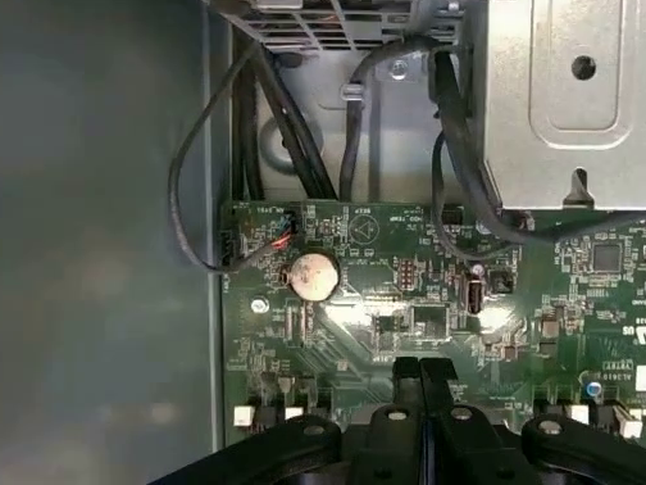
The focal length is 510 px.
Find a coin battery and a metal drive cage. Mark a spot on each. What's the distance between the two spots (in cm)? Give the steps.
Coin battery: pixel (313, 275), depth ≈ 21.0 cm
Metal drive cage: pixel (585, 62), depth ≈ 12.7 cm
Gap in the image plane ≈ 10.6 cm
Depth gap = 21.0 − 12.7 = 8.3 cm
Distance = √(gap in the image plane² + depth gap²) = √(10.6² + 8.3²) = 13.5 cm
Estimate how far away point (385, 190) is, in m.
0.228
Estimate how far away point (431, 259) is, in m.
0.216
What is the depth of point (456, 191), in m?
0.220
